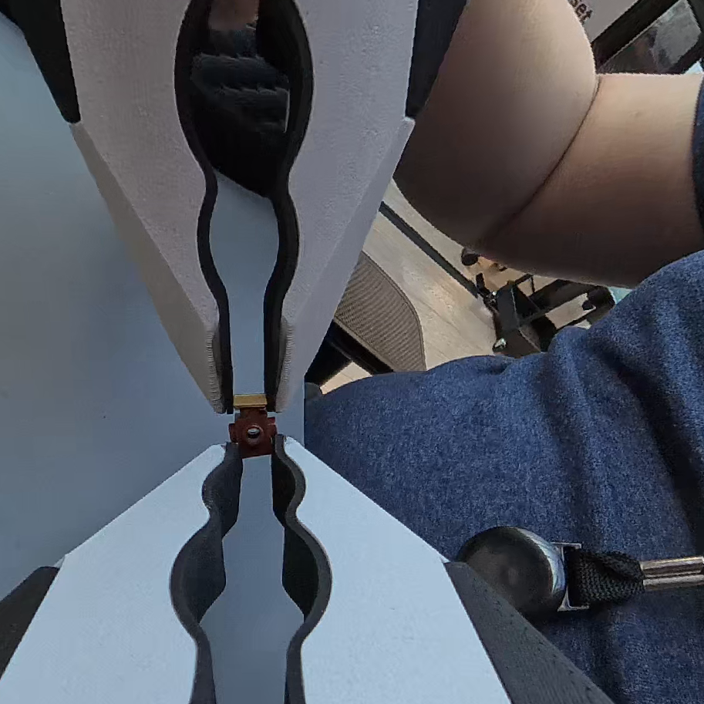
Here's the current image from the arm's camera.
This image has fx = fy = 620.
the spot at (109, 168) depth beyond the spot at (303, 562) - 2.6 cm
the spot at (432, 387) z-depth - 28.5 cm
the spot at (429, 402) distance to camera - 27.0 cm
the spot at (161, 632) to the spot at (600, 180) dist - 33.8 cm
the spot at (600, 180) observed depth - 35.9 cm
